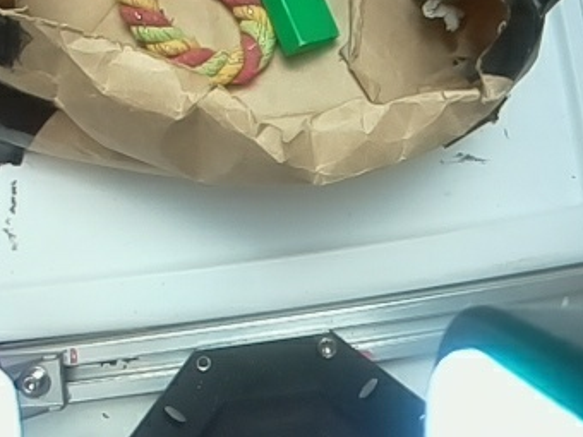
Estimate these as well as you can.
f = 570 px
The point at (184, 110) — depth?
[1] 0.178 m [2] 0.120 m [3] 0.264 m [4] 0.081 m
1
distance camera the point at (124, 197)
[1] 0.474 m [2] 0.285 m
2
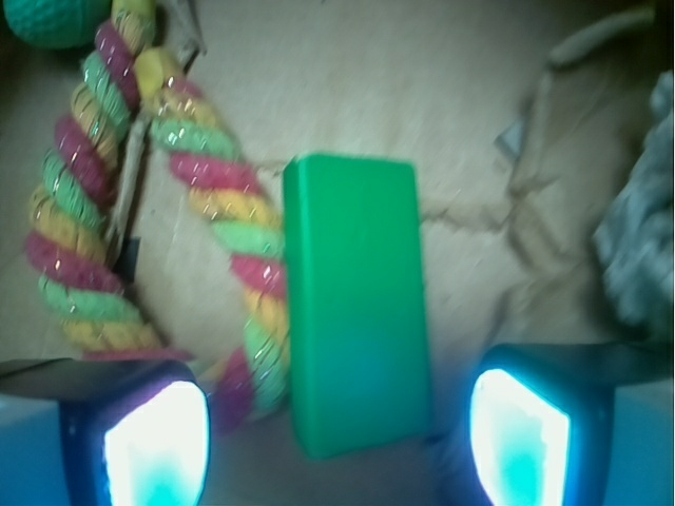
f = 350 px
The point at (131, 158) — depth?
[1] 0.010 m [2] 0.045 m [3] 0.021 m [4] 0.098 m
4
distance camera the point at (609, 193)
[1] 0.023 m [2] 0.080 m [3] 0.035 m [4] 0.053 m
2
